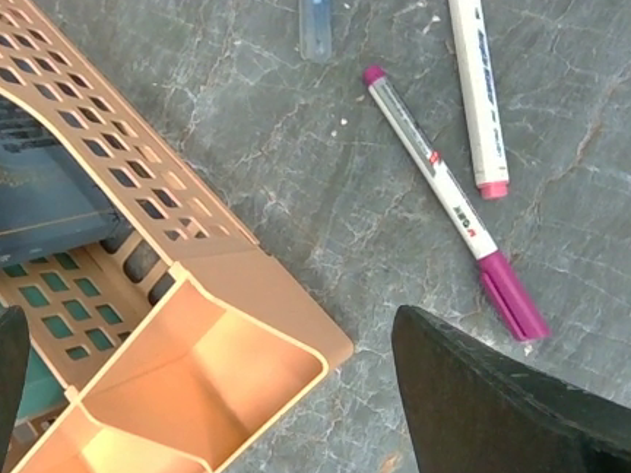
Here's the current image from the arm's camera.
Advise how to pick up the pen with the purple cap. Grip it gently across the middle of its barrel, with the fingers on either side.
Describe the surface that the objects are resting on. Grey, stone-patterned surface
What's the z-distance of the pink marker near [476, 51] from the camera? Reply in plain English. Seen from the camera, the pink marker near [476, 51] lies at a depth of 28cm.
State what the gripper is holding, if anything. Nothing
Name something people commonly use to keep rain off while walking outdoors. An umbrella
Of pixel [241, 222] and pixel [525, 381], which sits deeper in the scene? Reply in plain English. Of the pair pixel [241, 222] and pixel [525, 381], the one farther out is pixel [241, 222].
